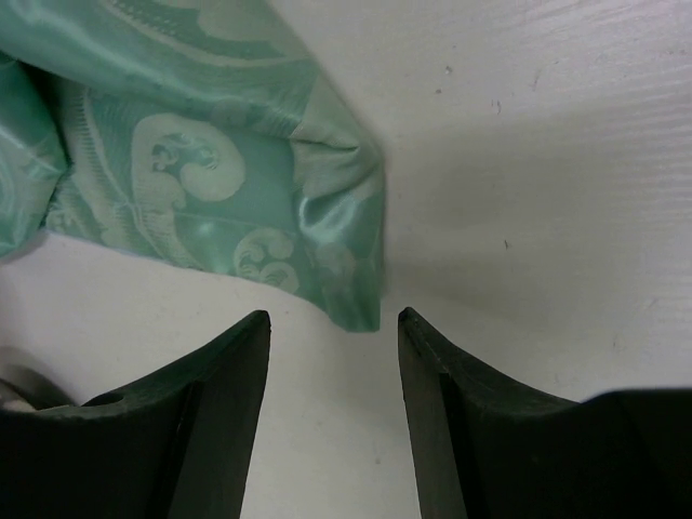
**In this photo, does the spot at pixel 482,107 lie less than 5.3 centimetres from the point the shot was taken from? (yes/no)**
no

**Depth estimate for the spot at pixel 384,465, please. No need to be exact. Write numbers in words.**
twenty centimetres

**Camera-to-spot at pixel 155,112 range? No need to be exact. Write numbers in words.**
eighteen centimetres

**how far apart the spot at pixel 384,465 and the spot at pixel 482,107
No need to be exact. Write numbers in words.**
sixteen centimetres

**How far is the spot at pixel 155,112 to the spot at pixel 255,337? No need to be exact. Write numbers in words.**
twelve centimetres

